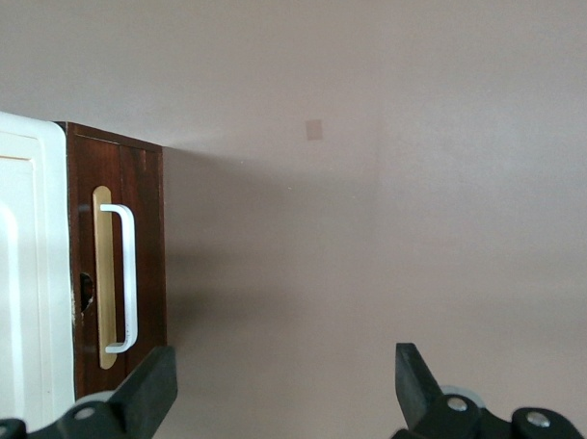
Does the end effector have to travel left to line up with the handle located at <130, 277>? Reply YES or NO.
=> YES
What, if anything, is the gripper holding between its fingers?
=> Nothing between its fingers
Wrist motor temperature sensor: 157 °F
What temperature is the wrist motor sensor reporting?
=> The wrist motor sensor reports 157 °F.
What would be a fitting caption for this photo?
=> A robot's gripper reaches out in front of a pale wall, with a wooden and white panelled object at the left.
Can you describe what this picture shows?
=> Two black gripper fingers frame the bottom of a view of a plain, pale wall, while at the left stands a white panel joined to dark brown wood that has a white handle on a light-coloured strip.
